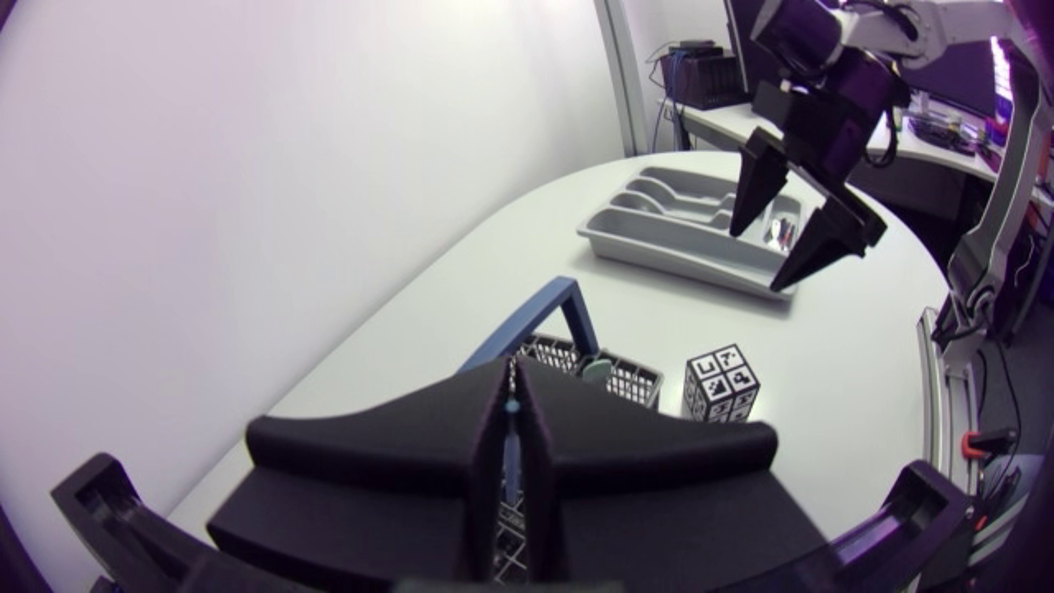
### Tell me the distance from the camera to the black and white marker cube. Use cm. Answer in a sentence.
The range from the camera to the black and white marker cube is 30.5 centimetres.

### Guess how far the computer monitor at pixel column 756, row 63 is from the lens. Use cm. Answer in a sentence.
The computer monitor at pixel column 756, row 63 appears at a camera distance of 88.1 centimetres.

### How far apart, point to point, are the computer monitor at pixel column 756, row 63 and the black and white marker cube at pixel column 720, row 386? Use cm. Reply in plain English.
Straight-line distance, the computer monitor at pixel column 756, row 63 to the black and white marker cube at pixel column 720, row 386: 113.4 centimetres.

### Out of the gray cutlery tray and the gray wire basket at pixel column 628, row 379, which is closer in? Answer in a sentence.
Of the gray wire basket at pixel column 628, row 379 and the gray cutlery tray, the one nearer the lens is the gray wire basket.

